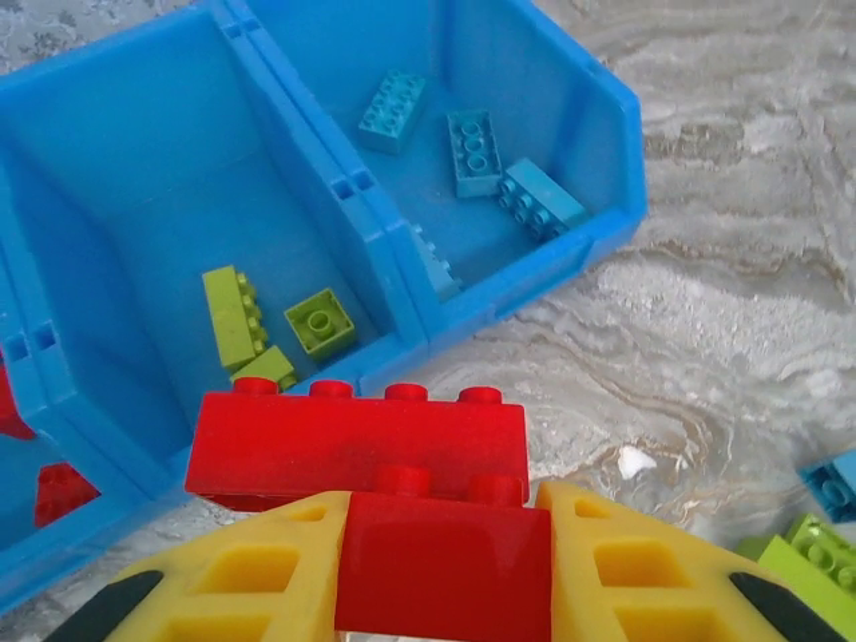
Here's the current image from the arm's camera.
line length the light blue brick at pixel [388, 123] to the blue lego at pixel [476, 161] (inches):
3
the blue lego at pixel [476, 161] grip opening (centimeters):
3
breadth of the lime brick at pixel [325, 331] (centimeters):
3
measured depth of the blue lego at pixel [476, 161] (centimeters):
37
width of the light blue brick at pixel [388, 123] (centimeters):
4
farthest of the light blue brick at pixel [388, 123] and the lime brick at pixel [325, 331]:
light blue brick
